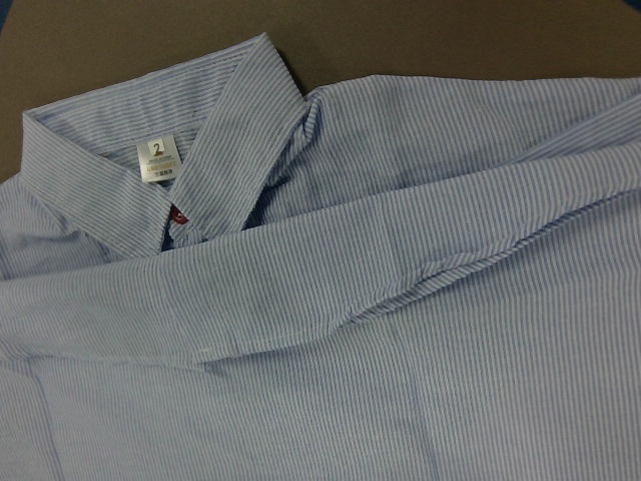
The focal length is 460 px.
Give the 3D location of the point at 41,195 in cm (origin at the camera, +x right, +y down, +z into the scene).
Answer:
(-17.5, -2.7, 28.9)

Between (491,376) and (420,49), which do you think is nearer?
(420,49)

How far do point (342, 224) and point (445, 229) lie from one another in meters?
0.06

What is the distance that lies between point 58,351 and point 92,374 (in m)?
0.03

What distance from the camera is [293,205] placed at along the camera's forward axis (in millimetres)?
272

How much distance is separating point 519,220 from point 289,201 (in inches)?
4.91

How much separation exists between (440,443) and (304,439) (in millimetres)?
82

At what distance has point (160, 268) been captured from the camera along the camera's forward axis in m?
0.28

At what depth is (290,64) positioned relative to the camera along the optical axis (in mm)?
256

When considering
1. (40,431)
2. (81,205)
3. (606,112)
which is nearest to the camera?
(606,112)

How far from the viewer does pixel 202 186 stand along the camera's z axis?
27.6cm

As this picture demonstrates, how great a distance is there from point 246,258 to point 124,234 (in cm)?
7.8

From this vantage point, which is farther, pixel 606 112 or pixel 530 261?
pixel 530 261

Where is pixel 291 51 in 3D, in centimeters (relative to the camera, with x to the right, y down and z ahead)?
(-1.6, -10.3, 25.4)

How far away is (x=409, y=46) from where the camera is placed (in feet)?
0.79

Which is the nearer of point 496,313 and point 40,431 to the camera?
point 496,313

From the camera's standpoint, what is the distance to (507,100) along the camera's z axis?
9.32 inches

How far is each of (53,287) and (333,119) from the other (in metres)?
0.21

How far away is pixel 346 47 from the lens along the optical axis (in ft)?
0.81

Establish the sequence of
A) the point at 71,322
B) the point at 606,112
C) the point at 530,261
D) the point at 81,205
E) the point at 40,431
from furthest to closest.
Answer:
the point at 40,431
the point at 71,322
the point at 81,205
the point at 530,261
the point at 606,112

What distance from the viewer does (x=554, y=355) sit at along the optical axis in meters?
0.25

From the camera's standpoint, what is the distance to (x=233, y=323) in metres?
0.28

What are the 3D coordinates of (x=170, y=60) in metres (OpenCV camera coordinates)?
(-0.087, -0.103, 0.267)
